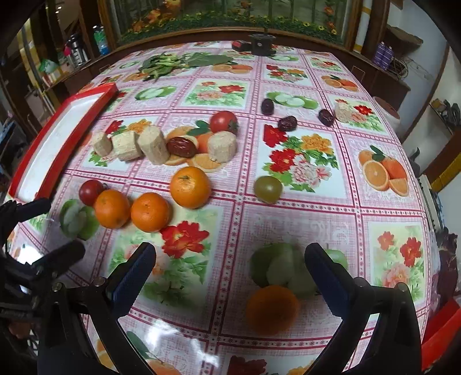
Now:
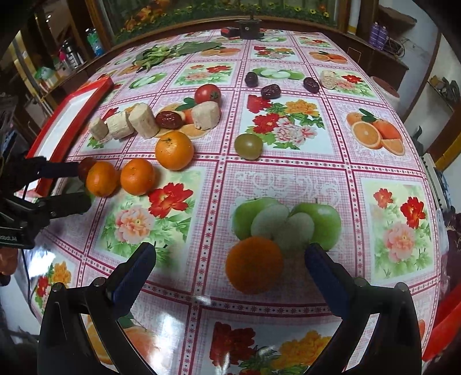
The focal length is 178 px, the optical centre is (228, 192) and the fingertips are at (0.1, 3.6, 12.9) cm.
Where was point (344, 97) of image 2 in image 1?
[356, 131]
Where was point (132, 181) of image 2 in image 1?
[146, 220]
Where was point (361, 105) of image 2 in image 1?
[371, 141]
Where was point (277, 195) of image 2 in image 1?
[292, 241]
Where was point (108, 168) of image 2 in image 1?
[117, 199]
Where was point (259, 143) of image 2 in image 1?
[278, 188]
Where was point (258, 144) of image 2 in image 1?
[277, 189]
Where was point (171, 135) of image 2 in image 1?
[188, 172]
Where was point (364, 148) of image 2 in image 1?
[373, 191]
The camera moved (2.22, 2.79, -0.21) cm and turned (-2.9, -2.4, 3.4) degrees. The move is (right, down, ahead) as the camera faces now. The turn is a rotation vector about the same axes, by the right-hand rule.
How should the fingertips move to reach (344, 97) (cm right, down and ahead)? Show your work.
In image 1: (356, 131)
Lens distortion: large, but it mostly cancels out here
Corrected for the turn = (356, 131) rotated by (2.9, 2.4, -3.4) degrees = (366, 110)
Shift in x = 366 - 344 = 22 px
Pixels from centre = 366 - 228 = 138 px
Depth = (focal length · move right - pixels from centre · move ahead) / shift = (178 · 2.22 - 138 · (-0.21)) / 22 = (395.16 - (-28.98)) / 22 = 424.14 / 22 = 19.3 cm
Right of the camera ≈ 17.1 cm
Down from the camera ≈ -14.1 cm
From the fingertips = (right, down, depth) - fingertips = (17.1, -14.1, 19.3) - (0.1, 3.6, 12.9) = (17.0, -17.7, 6.4) cm
Is that point where the fingertips would close? no
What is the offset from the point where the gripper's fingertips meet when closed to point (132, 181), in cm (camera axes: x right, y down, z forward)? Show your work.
In image 1: (146, 220)
Lens distortion: too large to triangulate
Depth by eye ≈ 13.3 cm
Right of the camera ≈ -8.1 cm
Down from the camera ≈ -0.9 cm
From the fingertips = (right, down, depth) - fingertips = (-8.1, -0.9, 13.3) - (0.1, 3.6, 12.9) = (-8.2, -4.5, 0.4) cm
Is that point where the fingertips would close? no
